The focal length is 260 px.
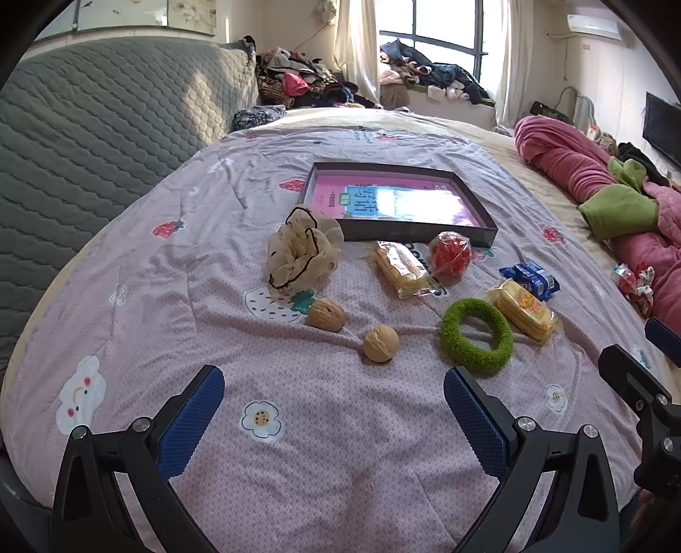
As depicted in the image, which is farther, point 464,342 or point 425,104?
point 425,104

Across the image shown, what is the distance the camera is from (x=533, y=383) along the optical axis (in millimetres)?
186

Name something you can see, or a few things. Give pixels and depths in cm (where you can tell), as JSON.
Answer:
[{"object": "green ring scrunchie", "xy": [477, 336]}, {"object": "blue snack packet", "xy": [530, 279], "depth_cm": 26.0}, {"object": "grey quilted headboard", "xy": [94, 128]}, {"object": "cream scrunchie", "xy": [303, 251], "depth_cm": 28.4}, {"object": "red wrapped ball", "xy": [450, 254], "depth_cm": 27.0}, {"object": "shallow dark box", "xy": [419, 233], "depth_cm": 34.7}]

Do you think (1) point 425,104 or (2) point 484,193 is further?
(1) point 425,104

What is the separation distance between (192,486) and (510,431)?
20.5 centimetres

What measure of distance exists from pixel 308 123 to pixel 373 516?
4.098 ft

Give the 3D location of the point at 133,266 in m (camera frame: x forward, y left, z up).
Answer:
(0.302, 0.299, 0.037)

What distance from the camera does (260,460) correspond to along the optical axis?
0.157m

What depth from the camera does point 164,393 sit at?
0.600 ft

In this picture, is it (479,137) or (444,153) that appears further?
(479,137)

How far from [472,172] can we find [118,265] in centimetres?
78.7

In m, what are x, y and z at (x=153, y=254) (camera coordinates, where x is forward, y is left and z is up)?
(0.322, 0.274, 0.056)

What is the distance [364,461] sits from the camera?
0.513ft

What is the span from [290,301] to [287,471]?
0.168 m

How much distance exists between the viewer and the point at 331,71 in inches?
66.35

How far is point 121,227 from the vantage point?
1.255 feet

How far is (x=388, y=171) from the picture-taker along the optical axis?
0.502 metres

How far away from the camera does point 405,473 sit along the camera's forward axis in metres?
0.147
